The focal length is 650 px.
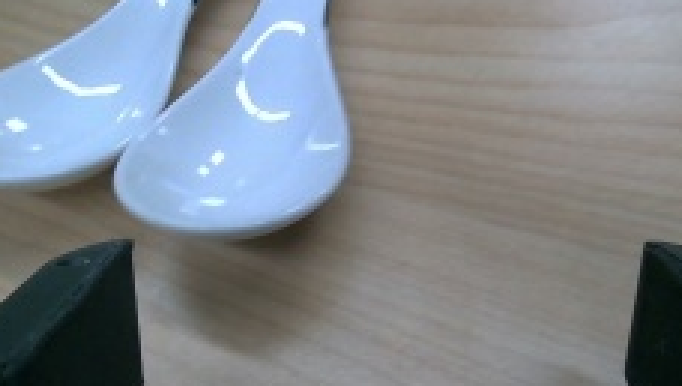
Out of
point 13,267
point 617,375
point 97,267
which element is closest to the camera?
point 97,267

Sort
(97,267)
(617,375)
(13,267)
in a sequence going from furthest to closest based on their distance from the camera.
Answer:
(13,267) > (617,375) > (97,267)

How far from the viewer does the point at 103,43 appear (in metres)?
0.157

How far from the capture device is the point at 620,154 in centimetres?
14.2

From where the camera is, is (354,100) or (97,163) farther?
(354,100)

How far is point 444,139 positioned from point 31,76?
3.78 inches

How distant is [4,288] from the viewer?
0.131m

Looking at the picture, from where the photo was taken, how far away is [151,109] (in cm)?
14.3

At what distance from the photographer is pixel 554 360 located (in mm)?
116

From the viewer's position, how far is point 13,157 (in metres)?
0.130

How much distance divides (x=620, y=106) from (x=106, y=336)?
122 mm

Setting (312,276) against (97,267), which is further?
(312,276)

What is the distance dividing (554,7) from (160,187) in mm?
113

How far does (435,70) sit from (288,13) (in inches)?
1.48

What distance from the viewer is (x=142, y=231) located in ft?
0.452

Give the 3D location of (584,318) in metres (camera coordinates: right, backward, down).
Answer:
(0.045, -0.120, 0.024)

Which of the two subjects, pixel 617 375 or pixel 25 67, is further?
pixel 25 67

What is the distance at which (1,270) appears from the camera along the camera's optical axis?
0.440 feet

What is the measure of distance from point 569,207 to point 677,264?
0.050 metres

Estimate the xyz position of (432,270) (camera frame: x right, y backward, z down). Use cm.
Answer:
(1.8, -12.8, 1.6)

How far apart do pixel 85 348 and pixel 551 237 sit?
0.302ft

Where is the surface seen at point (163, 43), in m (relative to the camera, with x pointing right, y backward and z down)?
(-0.042, -0.155, -0.035)

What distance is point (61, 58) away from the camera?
15.5cm
